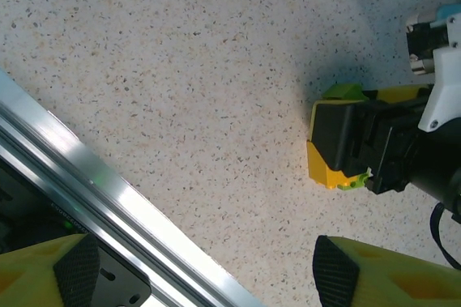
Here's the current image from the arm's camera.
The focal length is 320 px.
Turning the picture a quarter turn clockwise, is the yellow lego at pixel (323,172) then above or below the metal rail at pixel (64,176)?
below
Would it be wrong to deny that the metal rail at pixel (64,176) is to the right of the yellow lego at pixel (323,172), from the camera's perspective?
no
